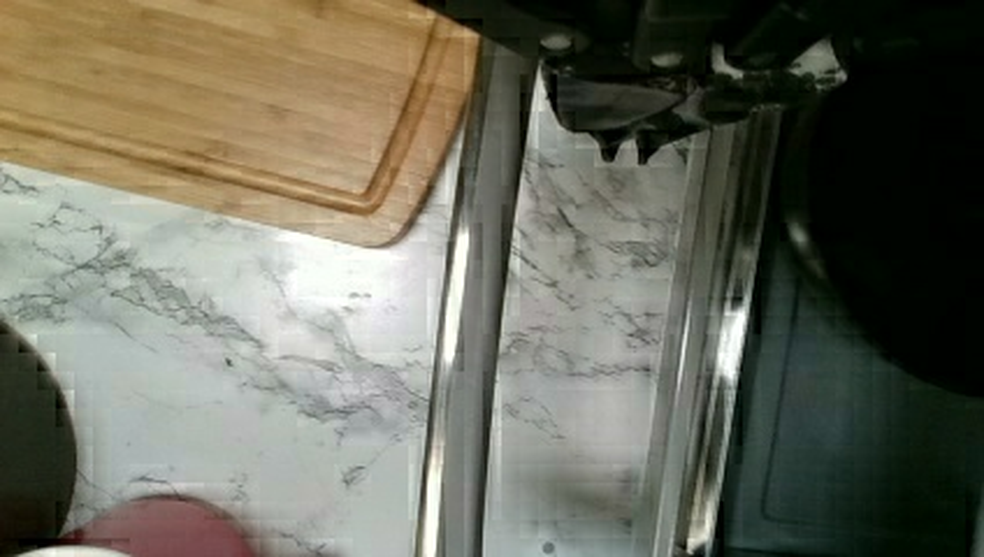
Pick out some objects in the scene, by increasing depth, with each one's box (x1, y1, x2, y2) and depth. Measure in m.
1. dark round pot: [780, 58, 984, 397]; 0.283 m
2. wooden cutting board: [0, 0, 478, 246]; 0.333 m
3. black glass stovetop: [717, 74, 984, 557]; 0.337 m
4. black pan: [0, 323, 77, 555]; 0.337 m

